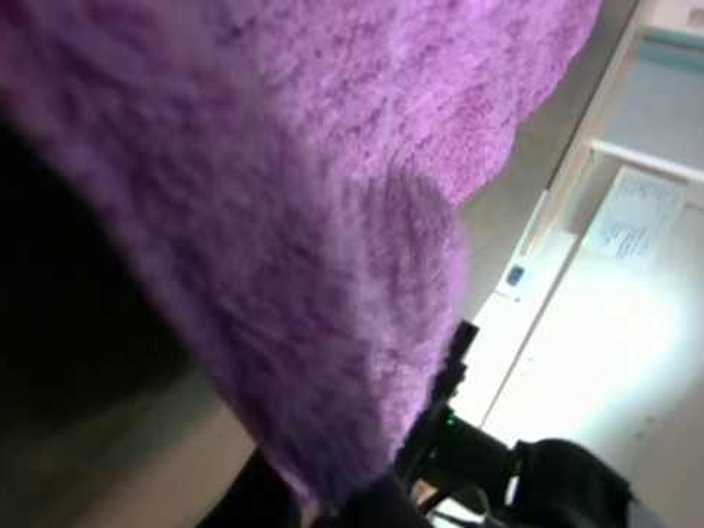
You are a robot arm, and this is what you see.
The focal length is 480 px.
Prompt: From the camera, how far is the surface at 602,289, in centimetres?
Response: 283.0 centimetres

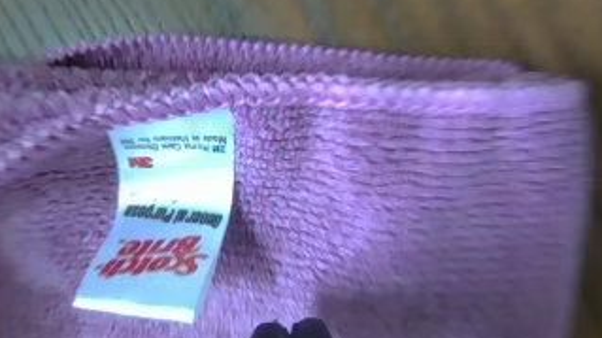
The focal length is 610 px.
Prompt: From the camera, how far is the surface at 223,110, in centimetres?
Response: 12.2 centimetres

